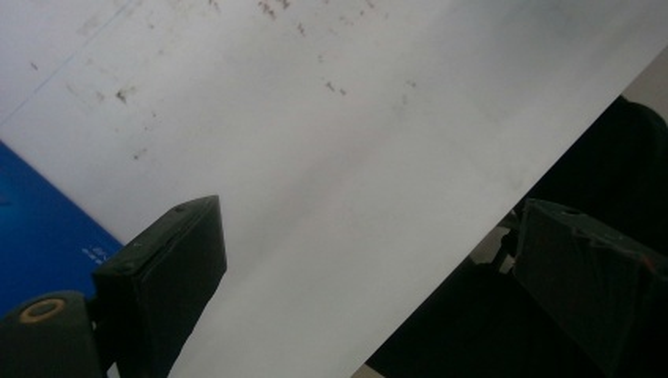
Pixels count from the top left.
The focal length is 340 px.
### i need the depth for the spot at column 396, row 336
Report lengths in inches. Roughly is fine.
Looks like 15 inches.

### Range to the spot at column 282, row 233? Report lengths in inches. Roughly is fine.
10 inches or so.

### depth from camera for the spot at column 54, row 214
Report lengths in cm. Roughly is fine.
21 centimeters, roughly.

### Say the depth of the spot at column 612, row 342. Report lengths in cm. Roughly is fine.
Approximately 6 centimeters.

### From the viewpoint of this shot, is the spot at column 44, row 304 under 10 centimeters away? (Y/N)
Y

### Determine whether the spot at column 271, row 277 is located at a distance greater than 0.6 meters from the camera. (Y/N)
N

